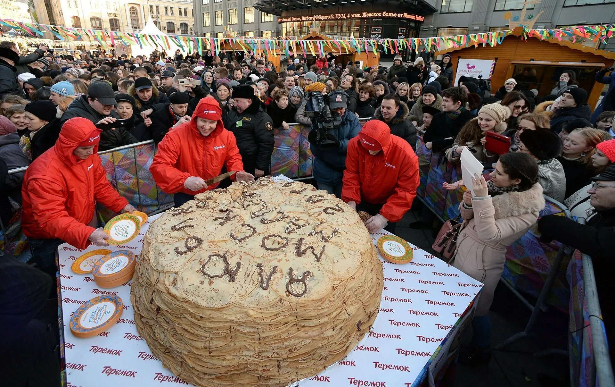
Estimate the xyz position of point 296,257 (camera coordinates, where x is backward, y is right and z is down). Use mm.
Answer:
(-2059, -75, 437)

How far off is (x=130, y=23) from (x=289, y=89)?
254 ft

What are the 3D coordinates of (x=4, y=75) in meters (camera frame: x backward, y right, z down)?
(-6.18, -6.19, -2.40)

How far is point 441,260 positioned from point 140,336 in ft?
8.61

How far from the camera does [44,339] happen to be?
1907 mm

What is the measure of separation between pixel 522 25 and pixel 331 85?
1098 cm

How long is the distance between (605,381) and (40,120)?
18.9ft

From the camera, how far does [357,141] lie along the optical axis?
11.2ft

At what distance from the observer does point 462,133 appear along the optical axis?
4.46 metres

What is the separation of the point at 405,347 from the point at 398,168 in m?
1.75

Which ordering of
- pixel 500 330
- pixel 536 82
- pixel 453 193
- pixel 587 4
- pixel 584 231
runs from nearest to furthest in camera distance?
pixel 584 231 → pixel 500 330 → pixel 453 193 → pixel 536 82 → pixel 587 4

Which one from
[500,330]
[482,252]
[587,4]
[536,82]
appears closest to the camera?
[482,252]

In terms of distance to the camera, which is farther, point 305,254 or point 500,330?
point 500,330

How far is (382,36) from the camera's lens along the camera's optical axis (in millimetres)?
30859

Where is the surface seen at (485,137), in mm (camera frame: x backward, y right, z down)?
(-4141, 2428, -762)

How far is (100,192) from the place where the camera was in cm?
321

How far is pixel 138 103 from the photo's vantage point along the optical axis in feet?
17.6

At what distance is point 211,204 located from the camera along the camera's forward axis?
2.64 m

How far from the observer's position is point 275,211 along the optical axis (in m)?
2.54

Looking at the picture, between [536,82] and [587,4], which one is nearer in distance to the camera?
[536,82]

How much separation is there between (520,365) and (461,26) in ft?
107

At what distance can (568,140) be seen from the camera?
3678 millimetres

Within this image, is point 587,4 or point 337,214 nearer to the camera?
point 337,214
